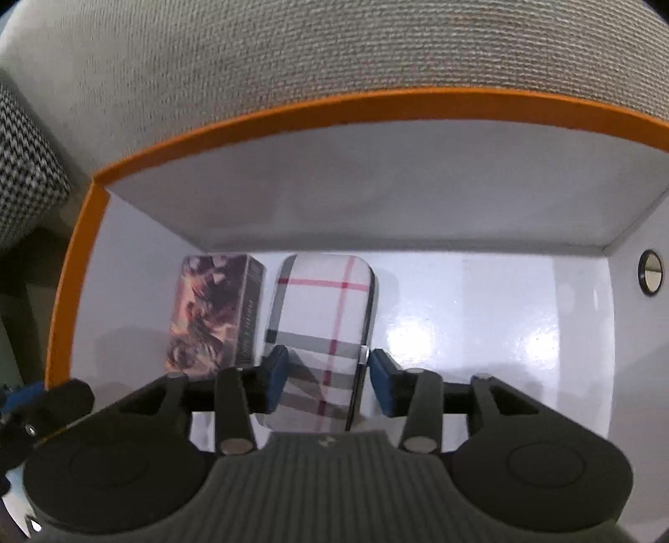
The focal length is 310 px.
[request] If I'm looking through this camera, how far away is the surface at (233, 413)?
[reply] The surface at (233, 413) sits about 0.068 m away.
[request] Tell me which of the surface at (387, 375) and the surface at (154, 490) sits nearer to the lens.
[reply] Going with the surface at (154, 490).
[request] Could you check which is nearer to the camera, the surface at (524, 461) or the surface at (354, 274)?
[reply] The surface at (524, 461) is nearer.
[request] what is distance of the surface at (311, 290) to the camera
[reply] Roughly 0.158 m from the viewpoint.
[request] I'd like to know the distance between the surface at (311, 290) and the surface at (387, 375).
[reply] They're about 0.072 m apart.
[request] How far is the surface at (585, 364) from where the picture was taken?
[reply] About 0.133 m from the camera.
